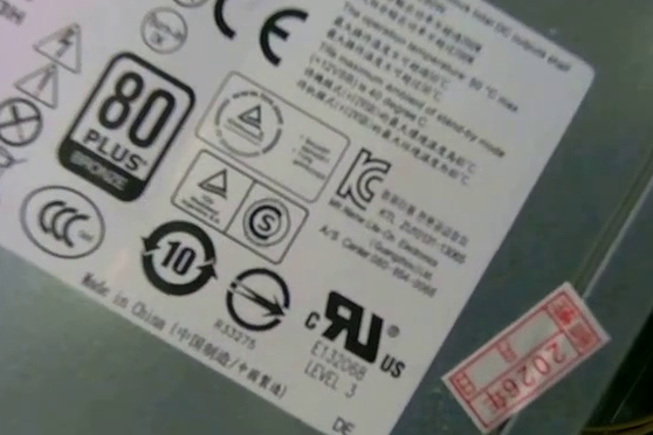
longest dimension the small red-bordered sticker
Answer: About 15 mm
Checking: how far is the small red-bordered sticker from my camera right now?
Answer: About 44 mm
How far is the small red-bordered sticker seen at (x=535, y=352) from the large white label seen at (x=282, y=165)?
Answer: About 30 mm
